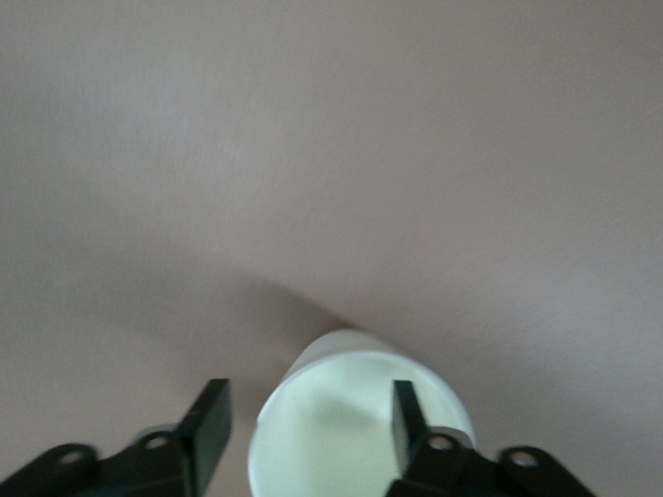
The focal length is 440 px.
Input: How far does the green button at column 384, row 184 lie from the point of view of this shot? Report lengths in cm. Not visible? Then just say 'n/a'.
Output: n/a
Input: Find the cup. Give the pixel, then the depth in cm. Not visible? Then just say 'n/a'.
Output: column 345, row 461, 20.5cm
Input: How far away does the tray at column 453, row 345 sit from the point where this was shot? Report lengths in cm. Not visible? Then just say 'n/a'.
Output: n/a
